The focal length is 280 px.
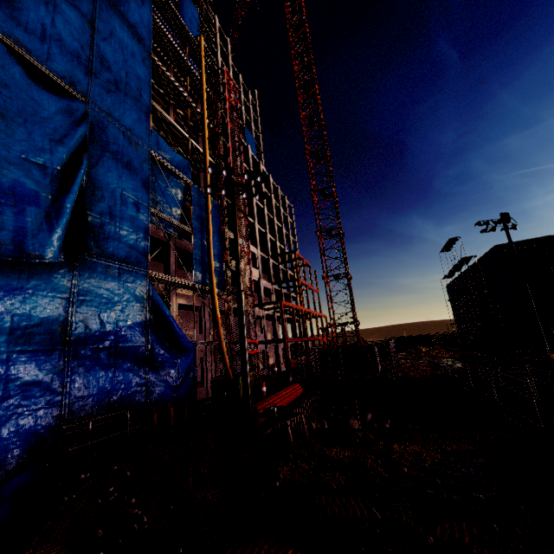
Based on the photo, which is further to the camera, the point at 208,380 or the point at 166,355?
the point at 208,380

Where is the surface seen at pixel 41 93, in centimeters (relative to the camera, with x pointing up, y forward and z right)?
(762, 1147, -977)

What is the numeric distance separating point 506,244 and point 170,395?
119ft

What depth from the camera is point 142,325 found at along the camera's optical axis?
47.5ft

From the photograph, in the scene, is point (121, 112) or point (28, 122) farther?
point (121, 112)

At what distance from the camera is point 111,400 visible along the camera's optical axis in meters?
12.2

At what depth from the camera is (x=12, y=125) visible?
1027 centimetres

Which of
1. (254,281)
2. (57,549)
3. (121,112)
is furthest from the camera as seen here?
(254,281)

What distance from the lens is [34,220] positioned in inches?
405

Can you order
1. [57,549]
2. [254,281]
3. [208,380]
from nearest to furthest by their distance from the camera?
[57,549] < [208,380] < [254,281]

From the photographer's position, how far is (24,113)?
10.7 meters

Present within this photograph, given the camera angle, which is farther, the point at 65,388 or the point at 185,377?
the point at 185,377

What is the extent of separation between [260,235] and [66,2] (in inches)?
1165

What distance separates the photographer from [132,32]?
58.5ft

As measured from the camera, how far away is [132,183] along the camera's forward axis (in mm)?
15617

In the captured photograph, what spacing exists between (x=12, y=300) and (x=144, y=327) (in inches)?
228

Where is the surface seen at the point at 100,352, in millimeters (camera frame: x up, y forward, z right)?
(-3318, 12133, -7716)

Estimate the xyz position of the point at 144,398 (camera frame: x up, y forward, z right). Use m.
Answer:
(-6.05, 13.78, -6.61)

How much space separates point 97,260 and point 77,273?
1159 millimetres

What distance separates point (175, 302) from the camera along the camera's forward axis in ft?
64.6

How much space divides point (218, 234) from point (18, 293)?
15093 mm

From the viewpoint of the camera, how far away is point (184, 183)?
21.0m

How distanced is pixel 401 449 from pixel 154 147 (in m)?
20.3
